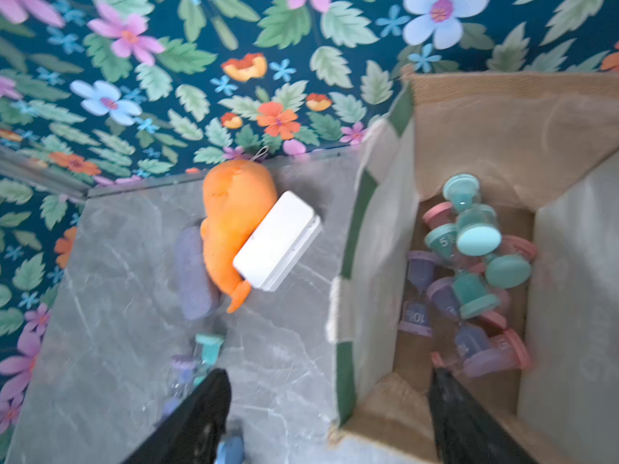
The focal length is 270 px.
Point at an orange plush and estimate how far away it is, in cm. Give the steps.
Position in the image: (238, 187)
Edge pixels: (213, 281), (248, 161)
Size in the image = √((248 − 213)² + (281 − 161)²) = 125 px
True size ≈ 19.0 cm
Depth = focal length × true size / size in the image = 270 × 19.0 / 125 = 41.0 cm
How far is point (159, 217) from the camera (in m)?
0.58
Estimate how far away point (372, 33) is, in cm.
30.9
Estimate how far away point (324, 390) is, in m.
0.38
